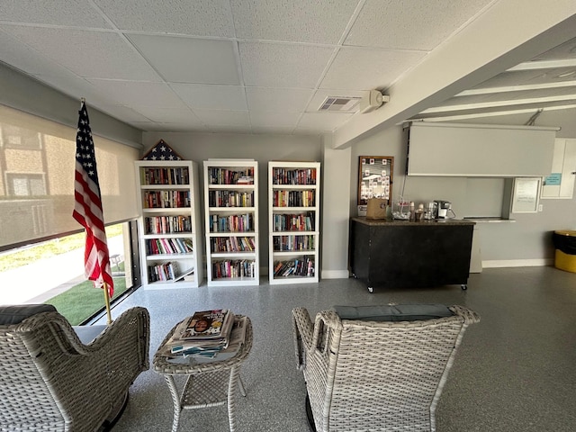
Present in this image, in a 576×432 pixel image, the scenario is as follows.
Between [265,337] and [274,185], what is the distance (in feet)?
7.05

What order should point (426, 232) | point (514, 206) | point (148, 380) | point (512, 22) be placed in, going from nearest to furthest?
point (512, 22) → point (148, 380) → point (426, 232) → point (514, 206)

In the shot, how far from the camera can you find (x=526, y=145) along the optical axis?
3.84 metres

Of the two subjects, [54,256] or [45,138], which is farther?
[54,256]

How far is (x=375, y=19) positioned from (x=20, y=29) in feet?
6.42

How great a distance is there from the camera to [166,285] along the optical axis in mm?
3531

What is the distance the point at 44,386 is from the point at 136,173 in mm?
2905

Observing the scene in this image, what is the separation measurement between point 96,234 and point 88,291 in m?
2.12

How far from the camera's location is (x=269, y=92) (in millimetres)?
2189

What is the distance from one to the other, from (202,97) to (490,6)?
2.16m

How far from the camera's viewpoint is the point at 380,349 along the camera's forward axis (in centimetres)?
108

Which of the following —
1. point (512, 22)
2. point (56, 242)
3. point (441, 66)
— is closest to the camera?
point (512, 22)

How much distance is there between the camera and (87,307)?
3053 millimetres

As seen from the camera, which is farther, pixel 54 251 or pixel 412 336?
pixel 54 251

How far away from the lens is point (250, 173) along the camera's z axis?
370cm

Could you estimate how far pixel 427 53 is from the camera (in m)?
1.57

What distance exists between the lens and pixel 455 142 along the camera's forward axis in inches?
148

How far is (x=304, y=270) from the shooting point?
3877 millimetres

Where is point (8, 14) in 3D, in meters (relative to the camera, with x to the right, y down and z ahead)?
(-1.43, -1.03, 1.21)

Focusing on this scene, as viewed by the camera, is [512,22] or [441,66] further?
[441,66]

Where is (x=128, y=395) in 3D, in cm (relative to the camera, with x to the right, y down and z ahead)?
(-112, 126, 166)

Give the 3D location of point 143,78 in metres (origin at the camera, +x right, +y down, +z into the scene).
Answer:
(-1.17, -1.11, 1.92)

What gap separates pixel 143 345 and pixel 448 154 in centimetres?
457
